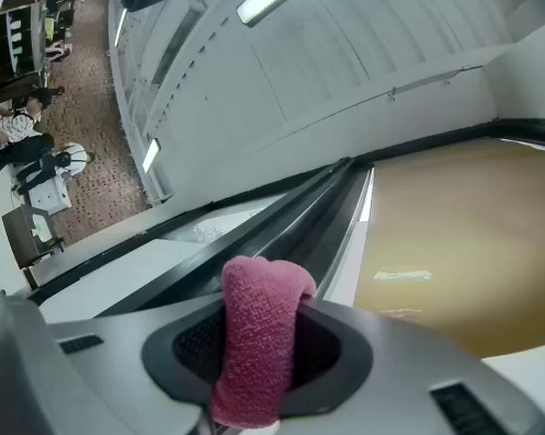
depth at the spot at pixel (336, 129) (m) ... 0.863
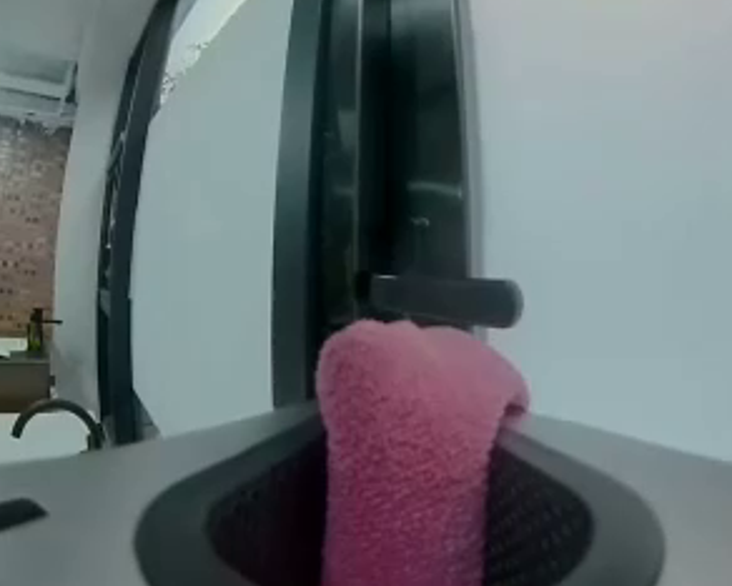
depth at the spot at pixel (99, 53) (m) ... 1.770
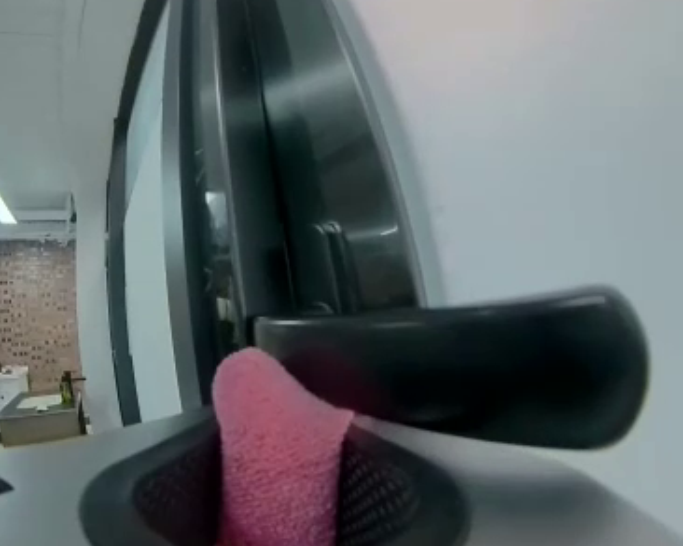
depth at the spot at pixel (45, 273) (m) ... 1.923
